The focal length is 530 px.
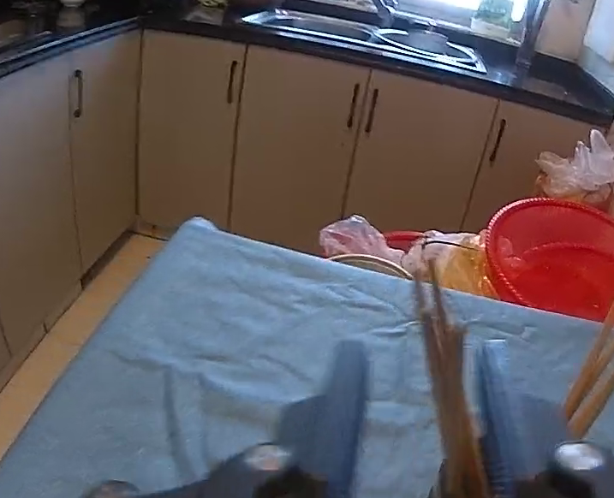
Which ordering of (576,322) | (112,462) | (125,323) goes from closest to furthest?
(112,462), (125,323), (576,322)

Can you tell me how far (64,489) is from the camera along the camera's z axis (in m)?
0.328

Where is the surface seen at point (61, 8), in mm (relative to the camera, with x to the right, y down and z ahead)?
(-816, -720, 1414)

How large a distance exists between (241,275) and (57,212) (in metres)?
0.981

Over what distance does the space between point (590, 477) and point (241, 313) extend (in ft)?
1.547

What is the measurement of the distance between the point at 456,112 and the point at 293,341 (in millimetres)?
1088

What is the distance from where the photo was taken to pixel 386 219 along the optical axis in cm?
161.0

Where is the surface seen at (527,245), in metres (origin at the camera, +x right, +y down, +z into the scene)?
(0.434, -0.005, 0.977)

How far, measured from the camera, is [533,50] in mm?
1632

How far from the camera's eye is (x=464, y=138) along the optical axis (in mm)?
1418

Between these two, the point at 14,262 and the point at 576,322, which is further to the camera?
the point at 14,262

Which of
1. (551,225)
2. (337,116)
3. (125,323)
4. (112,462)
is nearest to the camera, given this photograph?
(112,462)

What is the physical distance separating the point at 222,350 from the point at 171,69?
49.87 inches

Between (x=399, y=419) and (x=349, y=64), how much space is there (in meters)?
1.164

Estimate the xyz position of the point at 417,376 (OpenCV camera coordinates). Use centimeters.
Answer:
(10.1, 12.1, 48.2)

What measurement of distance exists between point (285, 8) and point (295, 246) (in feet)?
2.908

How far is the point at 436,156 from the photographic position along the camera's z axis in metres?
1.465

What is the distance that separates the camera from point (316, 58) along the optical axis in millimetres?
1407

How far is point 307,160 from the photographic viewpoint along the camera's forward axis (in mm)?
1574

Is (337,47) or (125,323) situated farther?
(337,47)

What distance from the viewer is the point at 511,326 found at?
1.835 feet

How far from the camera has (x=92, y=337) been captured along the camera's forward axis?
0.460 m

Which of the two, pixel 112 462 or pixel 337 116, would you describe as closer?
pixel 112 462
